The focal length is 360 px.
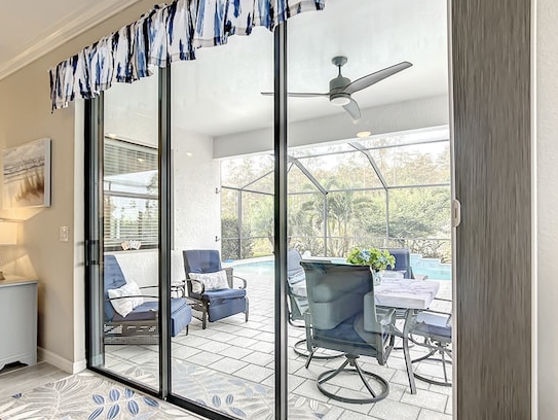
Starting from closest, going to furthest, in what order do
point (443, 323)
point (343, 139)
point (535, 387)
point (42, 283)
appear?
point (535, 387) → point (443, 323) → point (343, 139) → point (42, 283)

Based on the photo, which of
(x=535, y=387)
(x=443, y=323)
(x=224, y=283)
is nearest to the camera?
(x=535, y=387)

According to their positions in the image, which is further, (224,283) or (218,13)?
(224,283)

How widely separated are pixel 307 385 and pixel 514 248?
131 centimetres

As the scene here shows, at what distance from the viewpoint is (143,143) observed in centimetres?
266

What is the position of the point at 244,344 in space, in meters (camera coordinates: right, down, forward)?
(-0.23, 0.87, 2.31)

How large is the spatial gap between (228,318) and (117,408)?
2.93 ft

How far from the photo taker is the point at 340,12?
79.2 inches

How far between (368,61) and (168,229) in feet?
5.38

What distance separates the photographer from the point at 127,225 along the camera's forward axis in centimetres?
274

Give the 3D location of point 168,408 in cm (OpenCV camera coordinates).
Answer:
(-72, 128, 228)

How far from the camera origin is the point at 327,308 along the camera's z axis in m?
2.01

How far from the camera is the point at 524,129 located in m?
1.16

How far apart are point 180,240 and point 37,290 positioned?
1.66 metres

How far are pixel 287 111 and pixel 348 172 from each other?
0.49 meters

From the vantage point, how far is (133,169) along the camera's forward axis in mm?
2731

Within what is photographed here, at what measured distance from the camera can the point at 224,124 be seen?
94.5 inches

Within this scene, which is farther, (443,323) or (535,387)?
(443,323)

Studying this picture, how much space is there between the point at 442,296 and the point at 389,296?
0.28 m

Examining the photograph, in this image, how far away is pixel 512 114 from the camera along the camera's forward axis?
1.18m

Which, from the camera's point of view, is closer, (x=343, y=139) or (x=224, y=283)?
(x=343, y=139)

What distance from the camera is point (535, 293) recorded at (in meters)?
1.15

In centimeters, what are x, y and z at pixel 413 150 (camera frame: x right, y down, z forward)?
(62, -27, 169)
